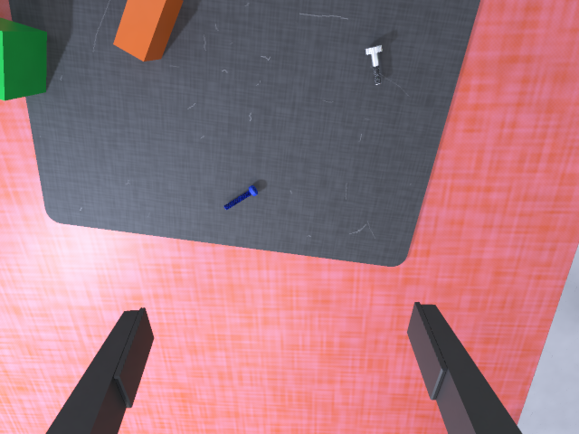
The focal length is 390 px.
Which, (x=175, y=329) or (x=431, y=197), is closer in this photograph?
(x=431, y=197)

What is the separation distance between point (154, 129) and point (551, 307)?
410 mm

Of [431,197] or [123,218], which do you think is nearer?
[431,197]

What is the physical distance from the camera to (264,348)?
1.395 ft

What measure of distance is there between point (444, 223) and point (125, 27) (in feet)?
0.980

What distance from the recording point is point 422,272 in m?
0.372

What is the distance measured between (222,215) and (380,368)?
0.245 meters

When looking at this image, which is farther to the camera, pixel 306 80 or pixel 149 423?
pixel 149 423

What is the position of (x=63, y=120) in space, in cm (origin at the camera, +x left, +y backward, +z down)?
(19.2, -32.7, -8.2)

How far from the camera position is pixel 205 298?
1.316 ft

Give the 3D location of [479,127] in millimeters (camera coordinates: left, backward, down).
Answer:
(-153, -311, -73)

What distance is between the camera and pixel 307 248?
36.5 centimetres

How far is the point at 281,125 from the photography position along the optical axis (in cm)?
31.7

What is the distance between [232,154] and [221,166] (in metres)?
0.016

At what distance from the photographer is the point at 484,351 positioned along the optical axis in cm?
40.8

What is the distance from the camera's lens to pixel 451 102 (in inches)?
11.97

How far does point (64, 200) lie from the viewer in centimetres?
35.9
